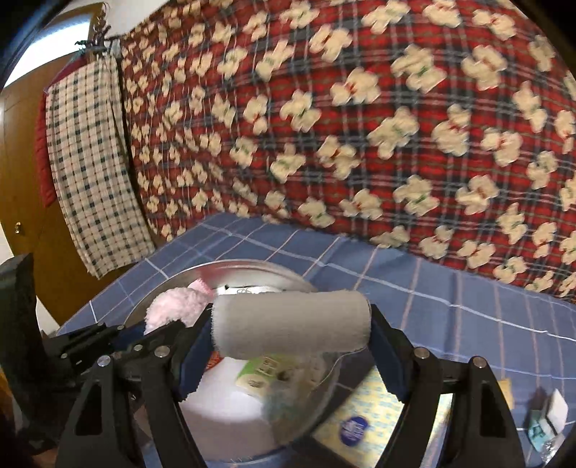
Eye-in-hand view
Need depth of the blue checked cloth at pixel (450, 310) from the camera.
Answer:
~10.6 in
Can you see whether pixel (364, 306) or the pink puff at pixel (176, 306) is farther from the camera?
Answer:
the pink puff at pixel (176, 306)
Depth estimate for the white rolled towel at pixel (292, 324), please.
Answer:
~3.7 in
Please identify which of pixel (333, 279) and pixel (351, 413) is nearest the camera.
Answer:
pixel (351, 413)
In terms of distance to the camera, which is greater: pixel (210, 283) or pixel (247, 344)?
Answer:
pixel (210, 283)
What depth does the camera see pixel (435, 309) at?
Answer:
~10.9 in
What distance is pixel (448, 185) from the camera at?
Answer:
~10.8 in
